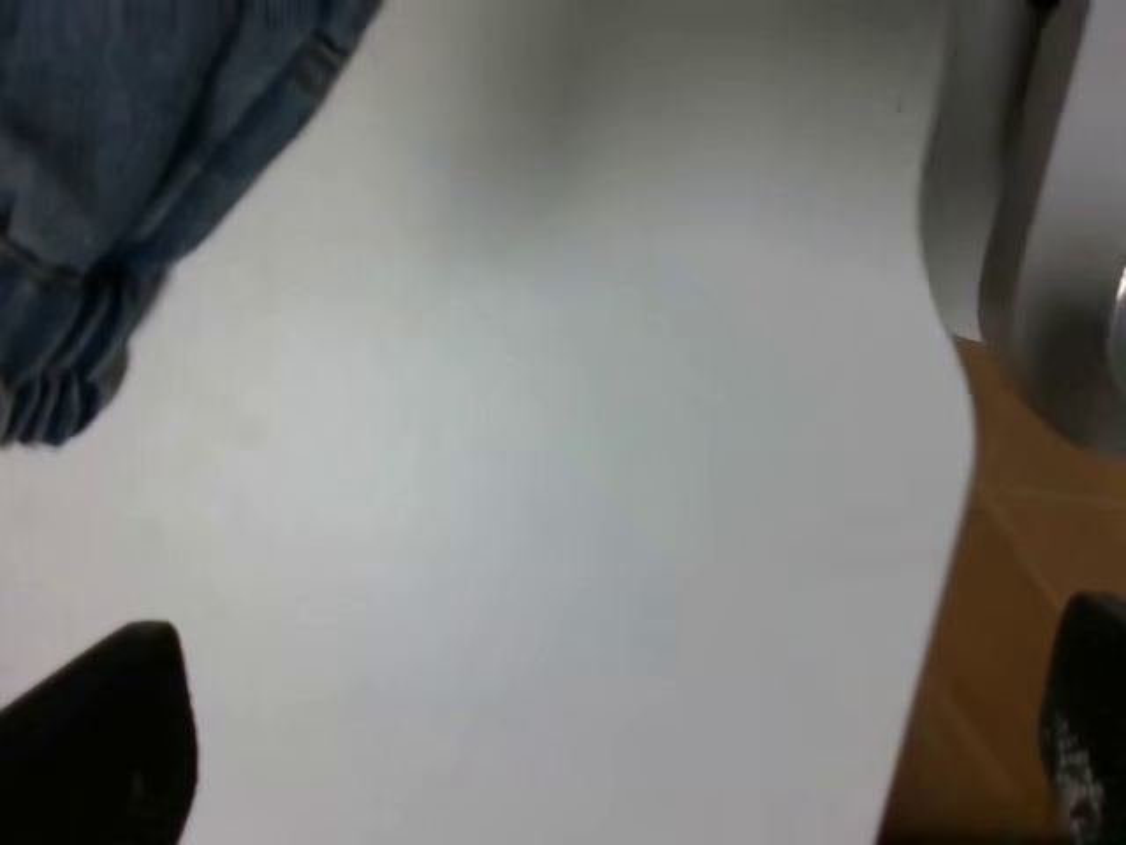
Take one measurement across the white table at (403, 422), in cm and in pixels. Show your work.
Physical span: about 18.8 cm
Edges: (95, 422), (972, 422)
Span in pixels = 972 - 95 = 877 px
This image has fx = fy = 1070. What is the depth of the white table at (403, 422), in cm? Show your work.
Depth = focal length * physical span / span in pixels = 1070 * 18.8 / 877 = 22.9 cm
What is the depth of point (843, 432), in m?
0.229
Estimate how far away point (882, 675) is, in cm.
24.9
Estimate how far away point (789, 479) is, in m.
0.234
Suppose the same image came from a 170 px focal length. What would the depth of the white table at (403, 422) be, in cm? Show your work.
Depth = focal length * physical span / span in pixels = 170 * 18.8 / 877 = 3.6 cm
